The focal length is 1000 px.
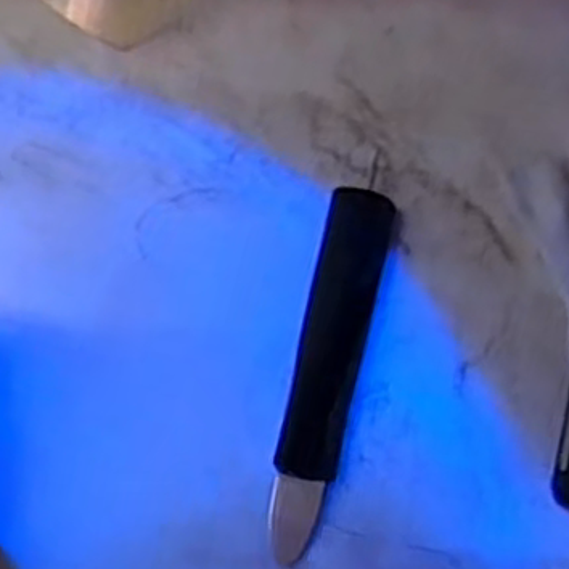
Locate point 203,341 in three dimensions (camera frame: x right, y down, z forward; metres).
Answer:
(-0.036, 0.026, 0.446)

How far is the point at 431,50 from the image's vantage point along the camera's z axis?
19.47 inches

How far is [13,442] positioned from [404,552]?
0.583 ft

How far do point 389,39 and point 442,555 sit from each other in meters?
0.242

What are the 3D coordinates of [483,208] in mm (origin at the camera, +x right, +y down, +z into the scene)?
(89, -33, 472)

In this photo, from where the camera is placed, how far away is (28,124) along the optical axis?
477mm

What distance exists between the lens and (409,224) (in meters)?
0.470

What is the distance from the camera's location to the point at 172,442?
1.416 feet

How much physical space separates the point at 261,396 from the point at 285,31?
17.8cm

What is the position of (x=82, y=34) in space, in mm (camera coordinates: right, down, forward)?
(-97, -117, 491)

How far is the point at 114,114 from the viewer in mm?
480

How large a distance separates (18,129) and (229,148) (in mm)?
99

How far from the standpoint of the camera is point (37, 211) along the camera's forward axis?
18.26 inches

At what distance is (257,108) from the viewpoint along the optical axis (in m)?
0.485

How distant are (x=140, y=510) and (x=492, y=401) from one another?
16.1cm

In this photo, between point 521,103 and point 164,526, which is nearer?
point 164,526

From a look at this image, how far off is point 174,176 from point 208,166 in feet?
0.054

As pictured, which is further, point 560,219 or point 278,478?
point 560,219

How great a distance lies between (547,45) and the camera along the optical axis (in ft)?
1.602

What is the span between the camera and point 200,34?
1.625 ft

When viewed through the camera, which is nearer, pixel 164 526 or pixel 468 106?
pixel 164 526
